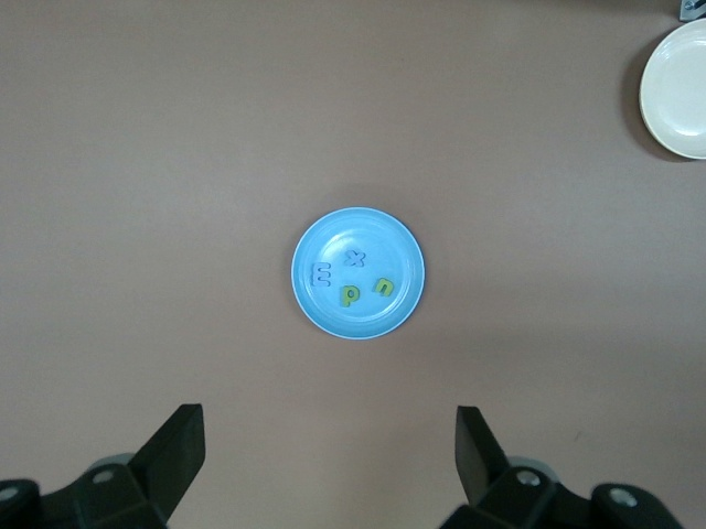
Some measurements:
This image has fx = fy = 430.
Query: For a 10 in opening, is the blue plate narrow enough? (yes/no)
Result: Yes.
Query: What's the depth of the small green lower-case letter @ 349,294 in this frame? Tell me briefly.
Result: 26.1 in from the camera.
Query: need distance the small green lower-case letter @ 349,294 to the blue plate @ 356,263
Tell me briefly.
Result: Roughly 1.9 in.
